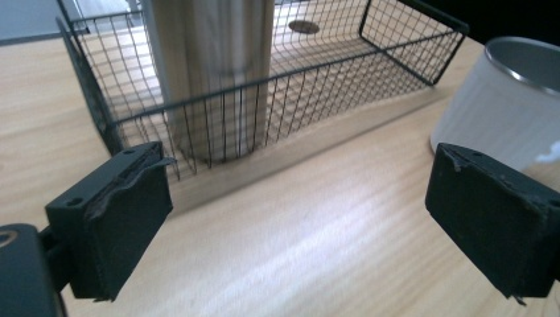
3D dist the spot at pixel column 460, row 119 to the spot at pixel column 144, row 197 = 256 mm
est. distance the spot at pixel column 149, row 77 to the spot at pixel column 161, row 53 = 156 mm
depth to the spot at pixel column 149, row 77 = 320 mm
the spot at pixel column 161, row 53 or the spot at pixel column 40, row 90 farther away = The spot at pixel column 40, row 90
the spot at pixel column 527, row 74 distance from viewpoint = 253 mm
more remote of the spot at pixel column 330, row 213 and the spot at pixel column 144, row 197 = The spot at pixel column 330, row 213
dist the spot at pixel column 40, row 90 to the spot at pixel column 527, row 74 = 467 mm
